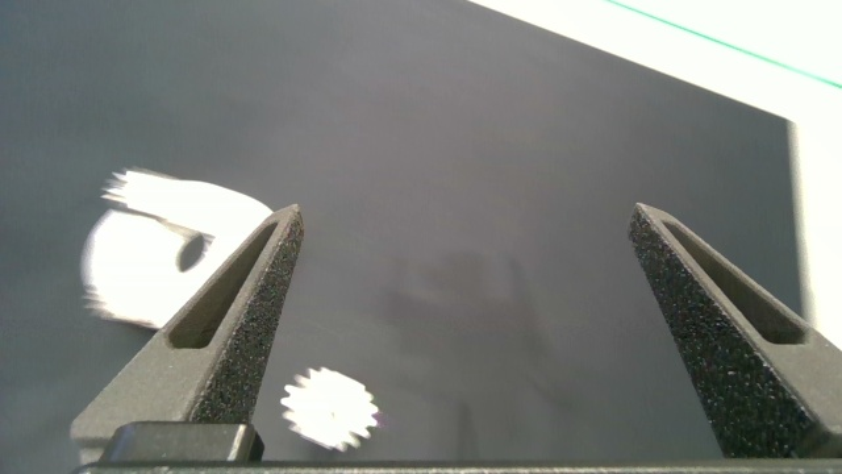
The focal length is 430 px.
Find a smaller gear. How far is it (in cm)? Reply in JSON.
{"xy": [332, 410], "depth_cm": 31.1}
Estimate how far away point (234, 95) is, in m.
0.46
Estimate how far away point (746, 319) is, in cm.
8.9
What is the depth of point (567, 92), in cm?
53.8
